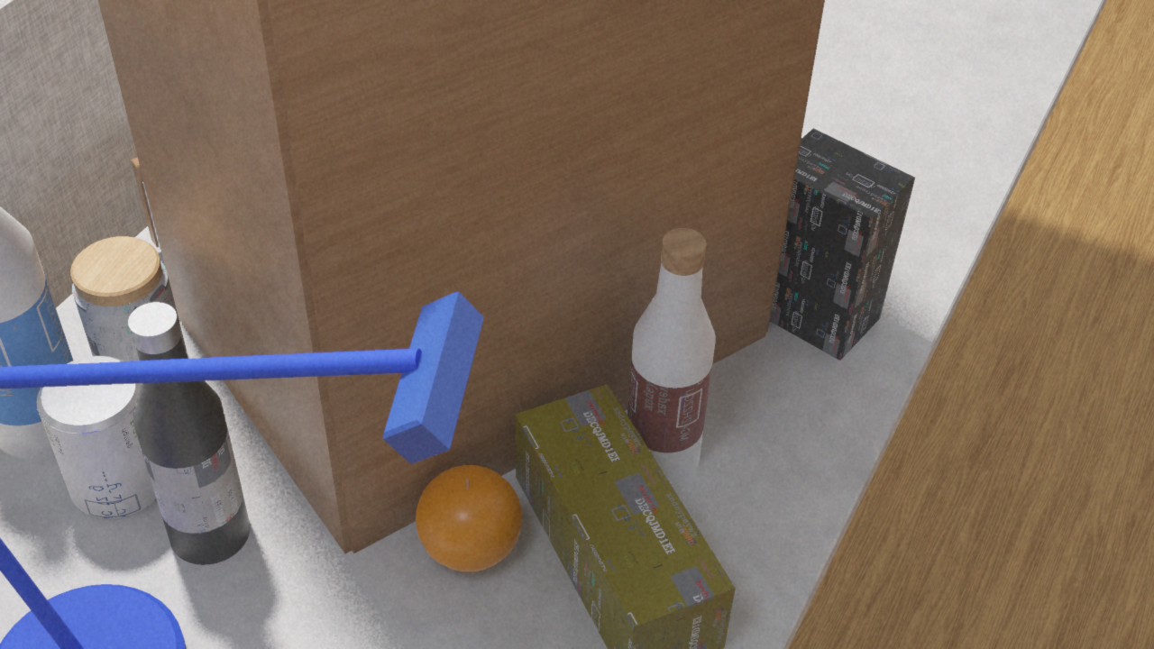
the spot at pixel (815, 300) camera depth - 120.3cm
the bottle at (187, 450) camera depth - 97.4cm
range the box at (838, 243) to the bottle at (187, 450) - 52.5cm
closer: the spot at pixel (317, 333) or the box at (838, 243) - The spot at pixel (317, 333)
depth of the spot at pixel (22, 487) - 111.3cm
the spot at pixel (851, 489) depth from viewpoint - 113.1cm
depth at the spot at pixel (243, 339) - 106.7cm
